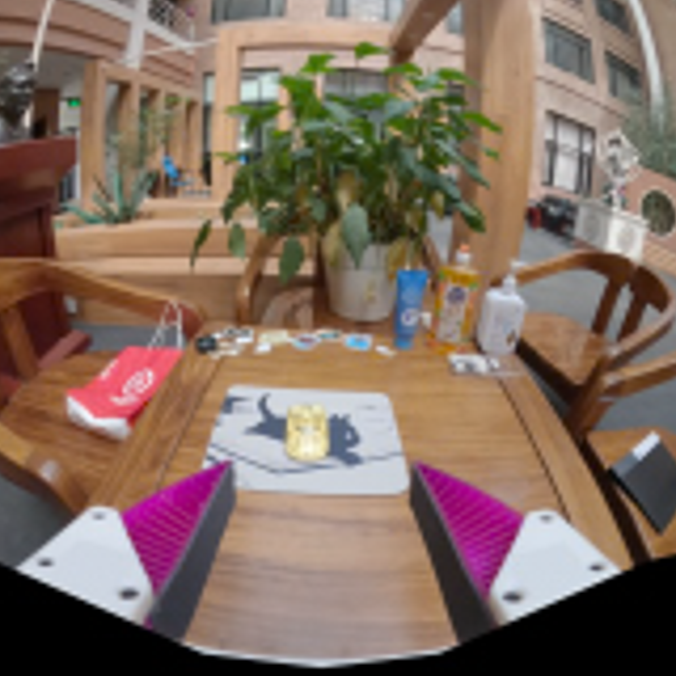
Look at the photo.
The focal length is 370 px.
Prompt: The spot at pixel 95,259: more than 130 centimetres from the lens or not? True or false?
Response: True.

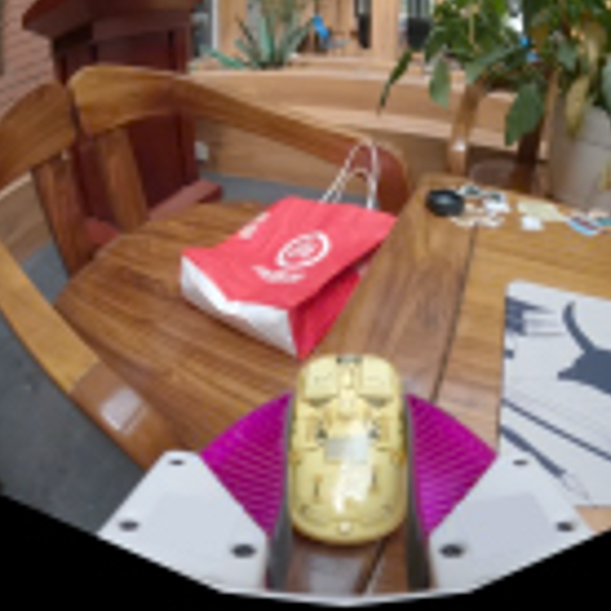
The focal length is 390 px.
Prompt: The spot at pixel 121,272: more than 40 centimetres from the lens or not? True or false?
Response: True.

